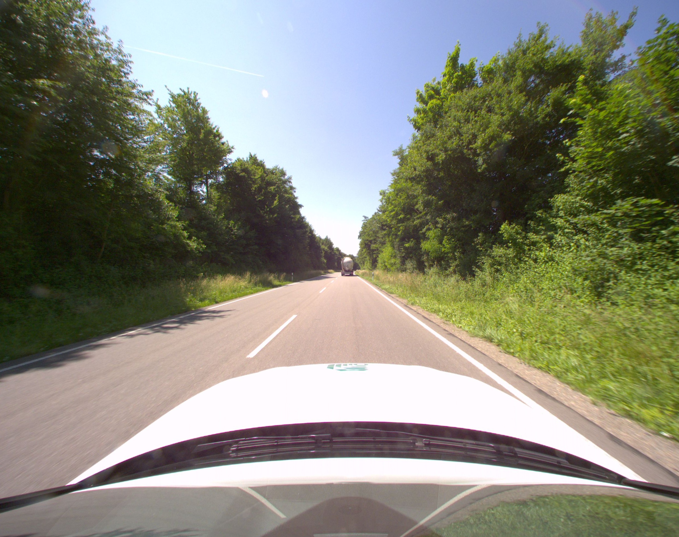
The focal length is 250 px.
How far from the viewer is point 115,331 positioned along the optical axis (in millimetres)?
6817

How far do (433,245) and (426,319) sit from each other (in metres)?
12.0

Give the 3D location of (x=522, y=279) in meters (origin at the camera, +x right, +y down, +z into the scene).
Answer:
(5.80, 0.39, 8.26)

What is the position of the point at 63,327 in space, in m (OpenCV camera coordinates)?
(-7.13, 1.52, 6.45)

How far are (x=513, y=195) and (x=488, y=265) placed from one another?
3498mm

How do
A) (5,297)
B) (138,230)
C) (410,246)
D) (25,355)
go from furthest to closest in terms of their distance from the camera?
(410,246) > (138,230) > (5,297) > (25,355)

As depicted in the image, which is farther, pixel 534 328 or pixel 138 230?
pixel 138 230

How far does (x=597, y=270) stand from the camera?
6755mm

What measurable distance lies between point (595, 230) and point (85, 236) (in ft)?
64.5

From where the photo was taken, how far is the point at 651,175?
22.9 feet

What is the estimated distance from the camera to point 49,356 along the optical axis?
4683 millimetres

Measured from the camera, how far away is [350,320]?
739 cm

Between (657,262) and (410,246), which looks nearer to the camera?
(657,262)

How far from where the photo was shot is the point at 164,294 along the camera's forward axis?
11066 millimetres

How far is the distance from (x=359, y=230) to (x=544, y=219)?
55.7 meters

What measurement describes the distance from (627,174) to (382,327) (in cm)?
793

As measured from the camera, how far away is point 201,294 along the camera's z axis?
12697mm

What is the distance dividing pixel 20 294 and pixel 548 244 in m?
18.6

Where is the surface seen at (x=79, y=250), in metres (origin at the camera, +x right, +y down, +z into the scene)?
(-12.02, -0.73, 11.52)

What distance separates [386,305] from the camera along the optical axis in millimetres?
10201

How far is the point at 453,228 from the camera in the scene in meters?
17.3

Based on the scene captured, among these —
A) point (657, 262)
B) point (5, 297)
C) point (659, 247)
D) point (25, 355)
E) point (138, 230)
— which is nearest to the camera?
point (25, 355)

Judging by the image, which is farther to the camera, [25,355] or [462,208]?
[462,208]
